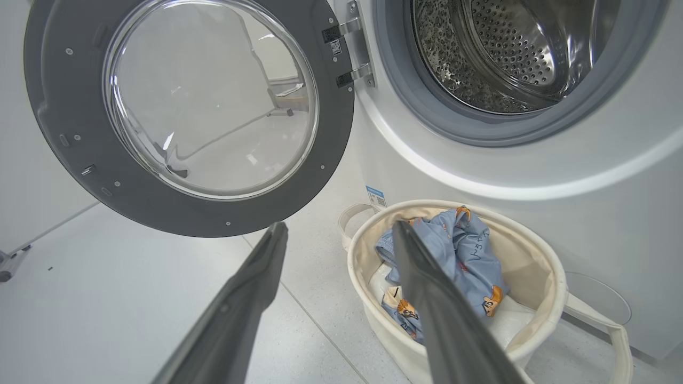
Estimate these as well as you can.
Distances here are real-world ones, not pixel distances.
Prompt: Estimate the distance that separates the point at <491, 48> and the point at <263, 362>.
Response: 888 millimetres

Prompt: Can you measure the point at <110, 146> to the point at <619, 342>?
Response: 705 millimetres

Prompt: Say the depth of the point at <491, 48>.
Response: 613 millimetres

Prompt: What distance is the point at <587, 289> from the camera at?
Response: 383 millimetres

